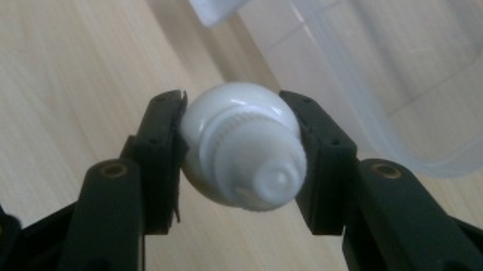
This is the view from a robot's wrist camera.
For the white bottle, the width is 3 centimeters.
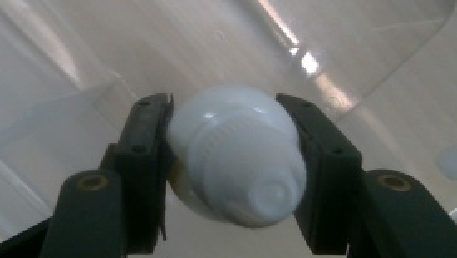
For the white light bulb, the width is 3 centimeters.
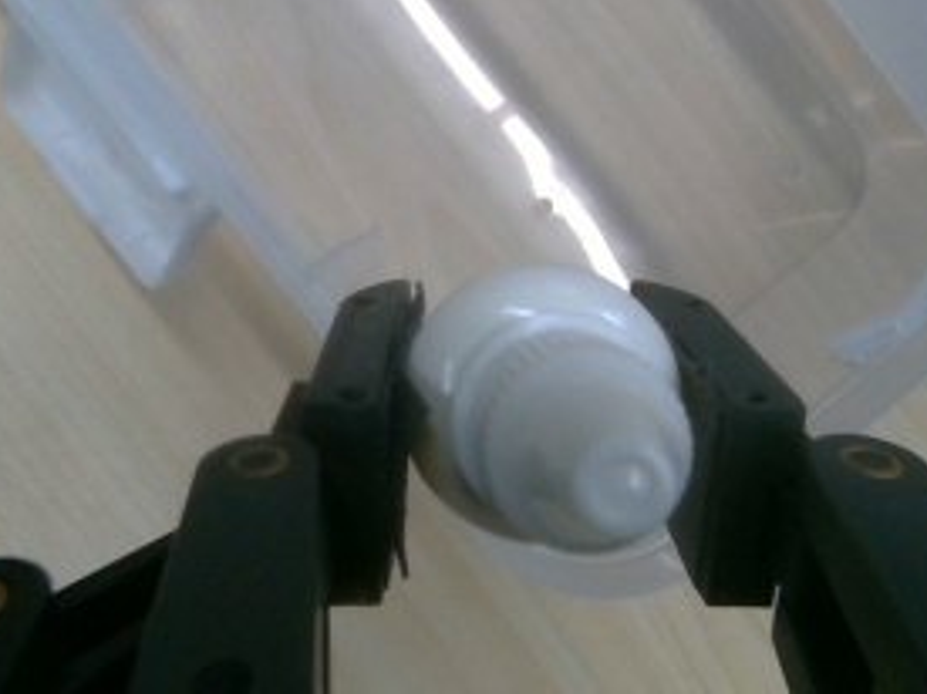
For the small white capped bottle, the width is 3 centimeters.
